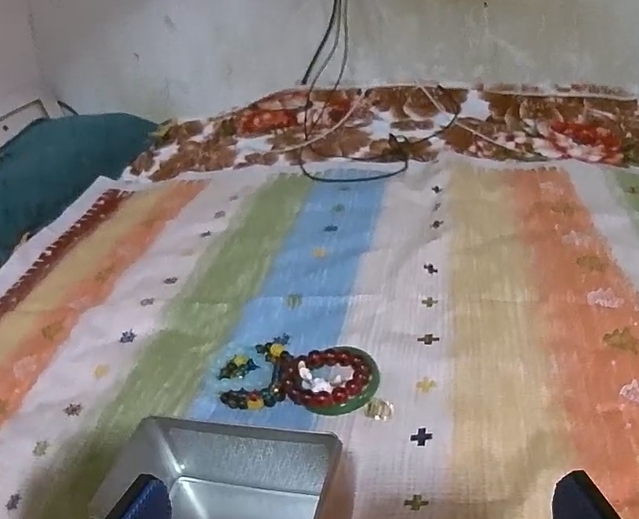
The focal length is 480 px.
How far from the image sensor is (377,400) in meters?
0.373

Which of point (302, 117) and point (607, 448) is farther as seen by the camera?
point (302, 117)

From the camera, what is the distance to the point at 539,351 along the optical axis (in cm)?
39.1

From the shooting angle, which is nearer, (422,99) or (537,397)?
(537,397)

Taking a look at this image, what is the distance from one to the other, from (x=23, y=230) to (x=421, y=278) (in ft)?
2.429

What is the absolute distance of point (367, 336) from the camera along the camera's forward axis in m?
0.446

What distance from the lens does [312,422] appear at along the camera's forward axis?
1.206 feet

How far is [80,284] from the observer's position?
2.143ft

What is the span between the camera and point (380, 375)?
0.397 meters

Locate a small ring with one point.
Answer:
(381, 411)

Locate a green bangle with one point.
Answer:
[332,379]

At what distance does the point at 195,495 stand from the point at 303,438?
0.363 ft

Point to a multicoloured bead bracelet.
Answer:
(250, 379)

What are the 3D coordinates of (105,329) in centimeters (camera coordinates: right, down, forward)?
(-25.6, 7.3, 53.2)

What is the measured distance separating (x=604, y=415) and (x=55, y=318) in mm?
638

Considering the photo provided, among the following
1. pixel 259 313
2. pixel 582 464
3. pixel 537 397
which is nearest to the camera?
pixel 582 464

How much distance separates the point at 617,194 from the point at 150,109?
3.717 feet

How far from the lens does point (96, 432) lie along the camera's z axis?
38.3 centimetres

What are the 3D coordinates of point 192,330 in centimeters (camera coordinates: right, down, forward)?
(-13.7, 7.2, 50.4)

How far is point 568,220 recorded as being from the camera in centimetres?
59.8
